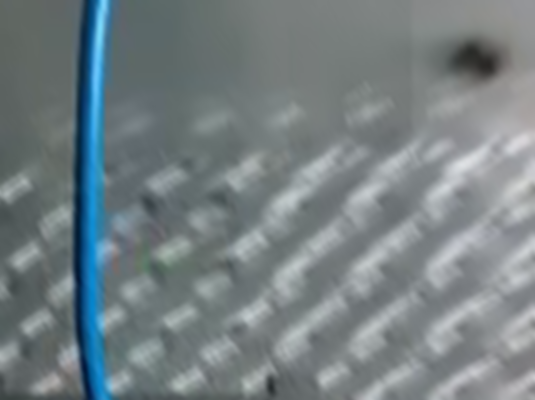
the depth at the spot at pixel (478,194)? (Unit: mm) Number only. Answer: 306
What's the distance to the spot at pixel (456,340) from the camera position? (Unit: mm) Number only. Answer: 319
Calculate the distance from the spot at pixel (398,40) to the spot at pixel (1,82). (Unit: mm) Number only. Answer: 98
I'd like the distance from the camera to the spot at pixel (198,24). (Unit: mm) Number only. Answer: 287
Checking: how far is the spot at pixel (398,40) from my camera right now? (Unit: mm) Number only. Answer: 291
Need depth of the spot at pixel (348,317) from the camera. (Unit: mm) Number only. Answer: 315
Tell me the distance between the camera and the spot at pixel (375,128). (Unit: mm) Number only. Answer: 298
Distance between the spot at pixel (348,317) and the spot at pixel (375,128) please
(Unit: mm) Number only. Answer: 52
